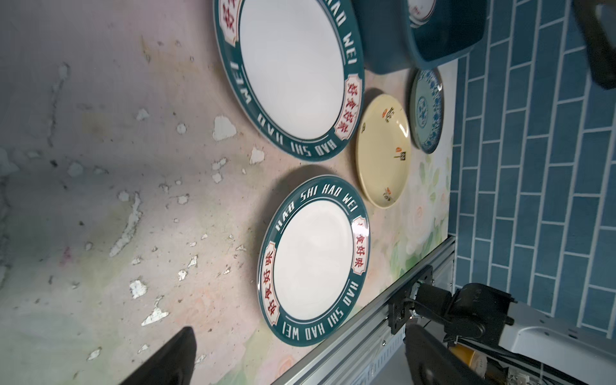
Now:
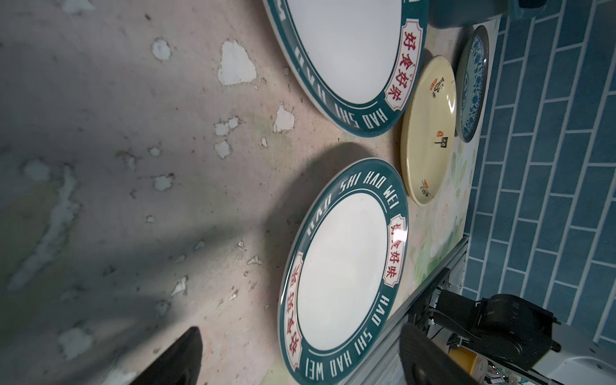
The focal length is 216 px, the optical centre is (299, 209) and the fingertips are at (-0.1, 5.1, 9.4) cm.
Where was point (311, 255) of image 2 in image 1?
[283, 245]
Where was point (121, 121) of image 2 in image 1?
[162, 168]
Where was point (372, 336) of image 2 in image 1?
[343, 313]
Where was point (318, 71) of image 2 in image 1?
[277, 123]
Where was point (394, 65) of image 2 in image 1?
[341, 107]
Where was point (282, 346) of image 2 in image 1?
[261, 307]
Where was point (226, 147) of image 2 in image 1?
[219, 176]
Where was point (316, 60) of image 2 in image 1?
[275, 118]
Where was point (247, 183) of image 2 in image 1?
[234, 197]
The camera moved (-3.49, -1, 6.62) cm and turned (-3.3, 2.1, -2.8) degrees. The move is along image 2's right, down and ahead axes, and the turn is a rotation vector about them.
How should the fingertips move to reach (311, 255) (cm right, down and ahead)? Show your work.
In image 1: (283, 245)
Lens distortion: small
Without the rotation = (283, 245) rotated by (3.3, -2.1, 2.8) degrees = (274, 231)
Disparity in x = 274 - 311 = -37 px
Pixels from centre = 274 - 299 = -25 px
Depth = (focal length * move right - pixels from centre * move ahead) / disparity = (216 * (-3.49) - (-25) * 6.62) / (-37) = (-753.84 - (-165.5)) / (-37) = -588.34 / (-37) = 15.9 cm
Right of the camera: about 0.9 cm
Down from the camera: about 3.1 cm
Offset = (right, down, depth) - fingertips = (0.9, 3.1, 15.9) - (-0.1, 5.1, 9.4) = (1.0, -2.0, 6.5) cm
Between the fingers? no
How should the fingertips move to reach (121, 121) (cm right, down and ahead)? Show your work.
In image 1: (162, 168)
Lens distortion: small
Without the rotation = (162, 168) rotated by (3.3, -2.1, 2.8) degrees = (151, 147)
Disparity in x = 151 - 121 = 30 px
Pixels from centre = 151 - 299 = -148 px
Depth = (focal length * move right - pixels from centre * move ahead) / disparity = (216 * (-3.49) - (-148) * 6.62) / 30 = (-753.84 - (-979.76)) / 30 = 225.92 / 30 = 7.5 cm
Right of the camera: about -6.2 cm
Down from the camera: about -2.9 cm
Offset = (right, down, depth) - fingertips = (-6.2, -2.9, 7.5) - (-0.1, 5.1, 9.4) = (-6.1, -8.0, -1.9) cm
Between the fingers? no
